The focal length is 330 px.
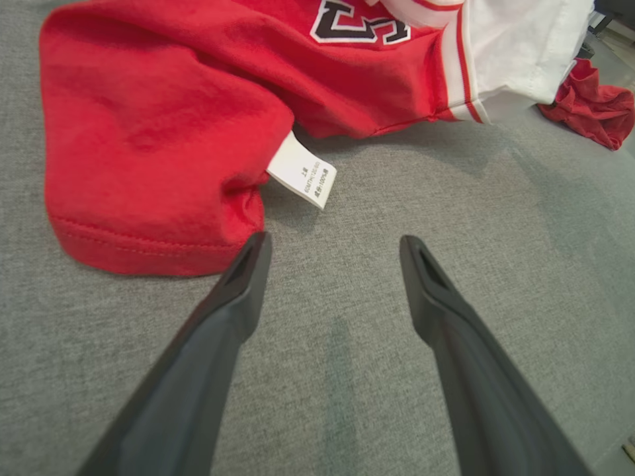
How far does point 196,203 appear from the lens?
0.112m

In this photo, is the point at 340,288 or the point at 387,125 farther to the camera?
the point at 387,125

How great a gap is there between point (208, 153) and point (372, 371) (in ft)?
0.359

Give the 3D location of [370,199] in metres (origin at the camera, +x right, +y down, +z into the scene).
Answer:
(0.029, -0.021, 0.177)

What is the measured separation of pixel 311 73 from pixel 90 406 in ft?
0.503

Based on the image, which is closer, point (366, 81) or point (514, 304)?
point (366, 81)

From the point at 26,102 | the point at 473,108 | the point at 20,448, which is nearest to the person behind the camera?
the point at 20,448

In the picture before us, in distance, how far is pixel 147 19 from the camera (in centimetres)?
11.4

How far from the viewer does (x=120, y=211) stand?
4.21 inches

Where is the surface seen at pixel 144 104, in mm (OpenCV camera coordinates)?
(-64, -50, 118)

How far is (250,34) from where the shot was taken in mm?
127

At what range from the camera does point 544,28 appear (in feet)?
0.541

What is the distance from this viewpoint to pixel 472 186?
21.6 centimetres

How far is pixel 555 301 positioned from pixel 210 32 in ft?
0.781

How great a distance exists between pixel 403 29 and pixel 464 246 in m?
0.131

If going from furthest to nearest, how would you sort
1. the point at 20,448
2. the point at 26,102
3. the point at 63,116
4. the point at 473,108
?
the point at 473,108 > the point at 26,102 > the point at 63,116 > the point at 20,448

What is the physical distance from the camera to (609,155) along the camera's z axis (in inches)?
14.20

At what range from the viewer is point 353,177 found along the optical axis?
0.180 metres

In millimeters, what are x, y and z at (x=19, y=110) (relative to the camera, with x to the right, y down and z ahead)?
(-129, -55, 135)

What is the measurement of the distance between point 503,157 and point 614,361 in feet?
0.530

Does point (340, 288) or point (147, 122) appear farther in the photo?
point (340, 288)

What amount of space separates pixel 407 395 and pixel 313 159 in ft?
0.359

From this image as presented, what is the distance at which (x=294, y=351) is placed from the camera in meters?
0.128
